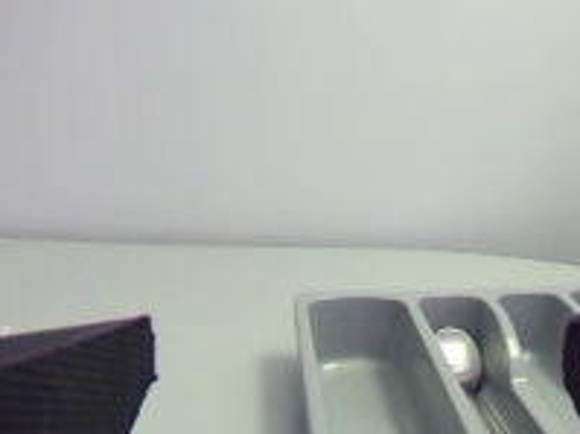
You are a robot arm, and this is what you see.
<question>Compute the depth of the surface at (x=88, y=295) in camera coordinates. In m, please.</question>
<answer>0.636 m</answer>
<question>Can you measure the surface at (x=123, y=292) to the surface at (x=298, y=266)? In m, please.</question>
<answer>0.199 m</answer>
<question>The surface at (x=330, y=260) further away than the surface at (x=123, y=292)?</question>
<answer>yes</answer>
